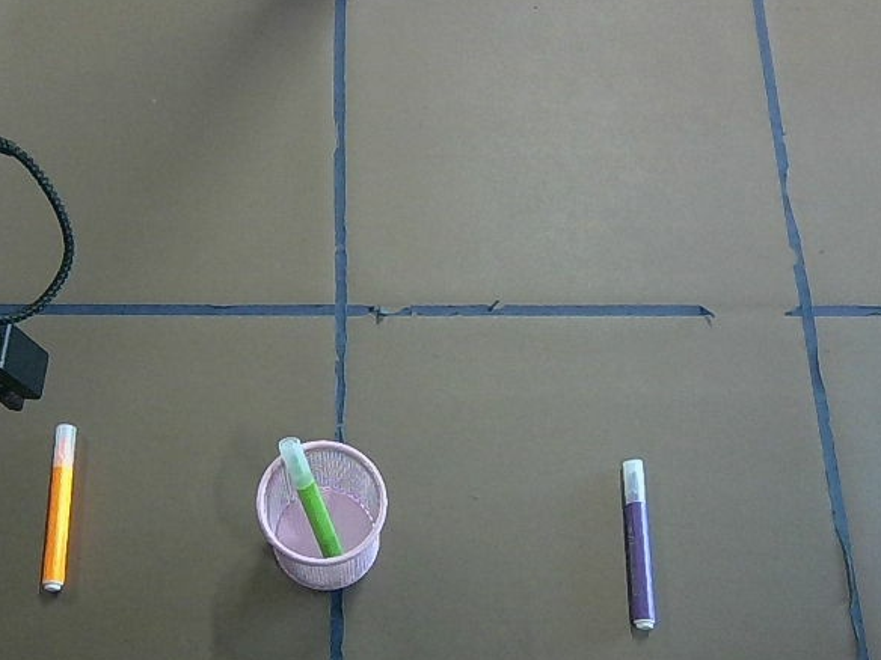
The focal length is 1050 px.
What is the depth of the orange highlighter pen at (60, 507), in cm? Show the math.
Opposite edges: (52, 592), (68, 422)
Real size ≈ 13.7 cm
Size in pixels = √((68 - 52)² + (592 - 422)²) = 171 px
Distance = focal length × real size / size in pixels = 1050 × 13.7 / 171 = 84.1 cm
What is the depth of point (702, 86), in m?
0.98
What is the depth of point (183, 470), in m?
0.85
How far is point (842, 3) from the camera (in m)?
1.02
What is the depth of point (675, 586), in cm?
81.8
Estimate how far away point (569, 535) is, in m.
0.83
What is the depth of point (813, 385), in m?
0.88
